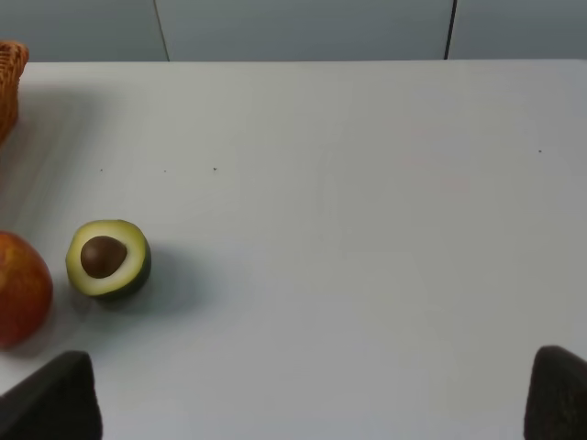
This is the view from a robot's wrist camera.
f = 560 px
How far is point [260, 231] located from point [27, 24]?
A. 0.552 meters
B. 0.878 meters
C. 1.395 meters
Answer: A. 0.552 meters
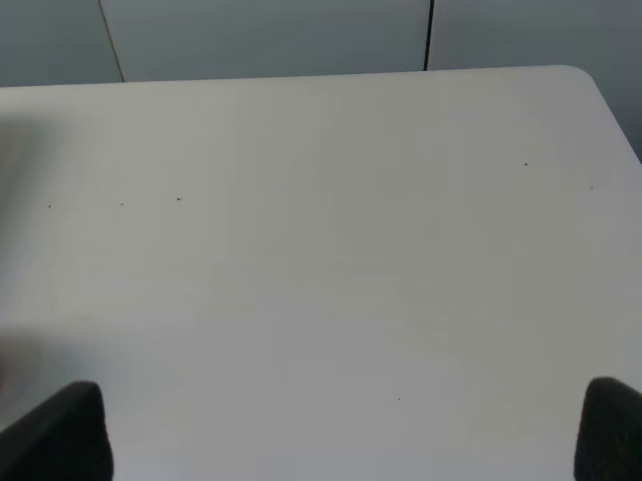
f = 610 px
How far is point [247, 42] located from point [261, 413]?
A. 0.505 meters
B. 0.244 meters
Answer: A. 0.505 meters
